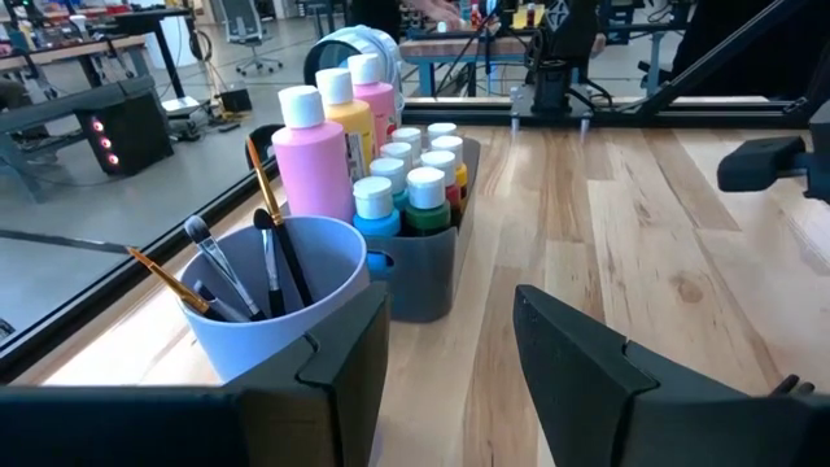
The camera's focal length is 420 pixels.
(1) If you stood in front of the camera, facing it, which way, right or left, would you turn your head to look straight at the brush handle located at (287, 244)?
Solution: right
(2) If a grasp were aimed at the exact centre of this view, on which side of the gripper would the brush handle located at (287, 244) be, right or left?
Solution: left
